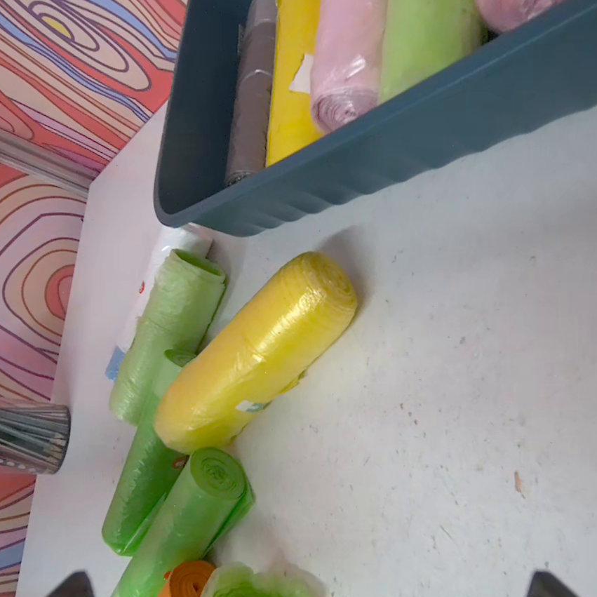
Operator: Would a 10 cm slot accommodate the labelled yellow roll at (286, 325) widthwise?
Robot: Yes.
